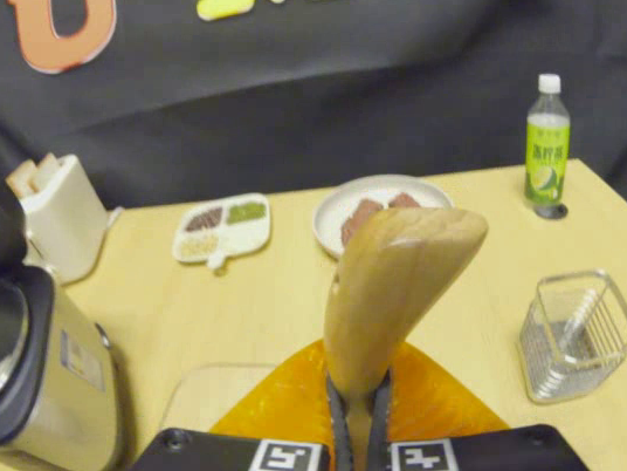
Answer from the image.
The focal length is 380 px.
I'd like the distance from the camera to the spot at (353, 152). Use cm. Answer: That's 73.3 centimetres.
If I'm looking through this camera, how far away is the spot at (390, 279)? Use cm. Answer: It's 7.9 centimetres away.
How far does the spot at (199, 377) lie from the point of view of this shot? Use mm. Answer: 367 millimetres or so.
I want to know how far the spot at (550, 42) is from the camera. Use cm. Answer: 54.1 centimetres.
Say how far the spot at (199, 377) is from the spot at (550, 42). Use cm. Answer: About 86.4 centimetres apart.
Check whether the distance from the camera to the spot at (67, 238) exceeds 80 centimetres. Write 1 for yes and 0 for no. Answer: 0
